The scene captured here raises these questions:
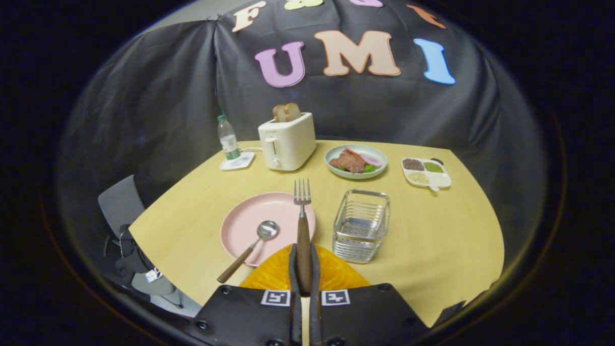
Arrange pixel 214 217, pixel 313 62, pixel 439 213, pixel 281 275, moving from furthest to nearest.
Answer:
pixel 313 62 > pixel 214 217 > pixel 439 213 > pixel 281 275

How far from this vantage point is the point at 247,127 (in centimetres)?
95.1

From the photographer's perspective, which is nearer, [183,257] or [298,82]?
[183,257]

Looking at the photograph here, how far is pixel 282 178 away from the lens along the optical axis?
0.52 m

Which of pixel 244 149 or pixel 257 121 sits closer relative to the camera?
pixel 244 149

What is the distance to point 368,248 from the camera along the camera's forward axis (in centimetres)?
20.3

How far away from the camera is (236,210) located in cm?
36.7

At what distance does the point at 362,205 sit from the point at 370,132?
1.877 ft

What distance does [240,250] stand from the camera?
279mm

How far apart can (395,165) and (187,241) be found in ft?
2.26

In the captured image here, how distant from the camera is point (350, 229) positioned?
30.2 cm

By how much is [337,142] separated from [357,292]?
2.476 feet

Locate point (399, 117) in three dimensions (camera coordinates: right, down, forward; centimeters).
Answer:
(42.9, -30.5, 64.7)

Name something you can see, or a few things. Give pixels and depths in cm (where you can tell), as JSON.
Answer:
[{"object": "wire cutlery holder", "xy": [361, 225]}, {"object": "spoon", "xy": [254, 242], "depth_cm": 30.0}, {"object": "white toaster", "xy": [287, 141], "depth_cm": 48.1}, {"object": "white square coaster", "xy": [237, 162], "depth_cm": 63.7}, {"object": "pale green plate", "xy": [355, 161], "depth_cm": 47.9}, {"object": "fork", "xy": [302, 222]}]

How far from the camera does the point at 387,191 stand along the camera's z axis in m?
0.41

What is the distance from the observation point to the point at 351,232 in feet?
0.97

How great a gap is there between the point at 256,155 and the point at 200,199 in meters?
0.34

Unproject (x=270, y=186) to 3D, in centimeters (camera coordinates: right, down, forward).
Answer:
(-11.0, 4.7, 48.3)
